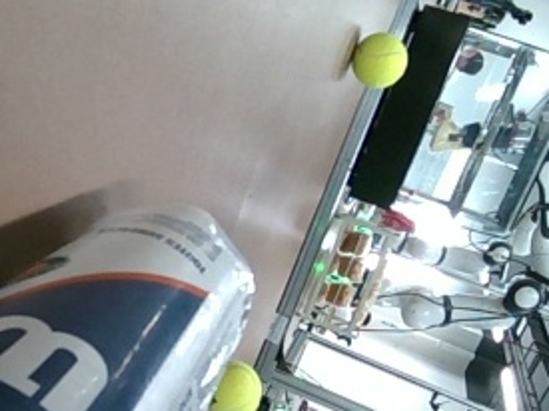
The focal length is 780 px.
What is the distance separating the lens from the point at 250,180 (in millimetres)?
637

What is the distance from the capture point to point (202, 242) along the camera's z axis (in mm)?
247

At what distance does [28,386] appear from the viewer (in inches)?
5.73

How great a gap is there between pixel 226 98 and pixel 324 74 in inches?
16.20

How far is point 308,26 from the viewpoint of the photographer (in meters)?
0.64

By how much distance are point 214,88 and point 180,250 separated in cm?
20.2

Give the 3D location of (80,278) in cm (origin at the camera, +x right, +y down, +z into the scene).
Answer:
(-4.9, 1.8, 19.4)

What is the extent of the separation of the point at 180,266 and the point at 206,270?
1.5 cm

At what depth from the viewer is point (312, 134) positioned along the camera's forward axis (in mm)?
942

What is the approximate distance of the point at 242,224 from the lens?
689 millimetres

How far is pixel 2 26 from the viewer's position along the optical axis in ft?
0.62

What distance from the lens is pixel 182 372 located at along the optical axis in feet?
0.64

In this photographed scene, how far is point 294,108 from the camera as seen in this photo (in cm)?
72.2

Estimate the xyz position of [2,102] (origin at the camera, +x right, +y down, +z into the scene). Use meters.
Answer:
(-0.072, -0.028, 0.202)

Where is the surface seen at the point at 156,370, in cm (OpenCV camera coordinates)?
(-2.8, 3.9, 18.1)
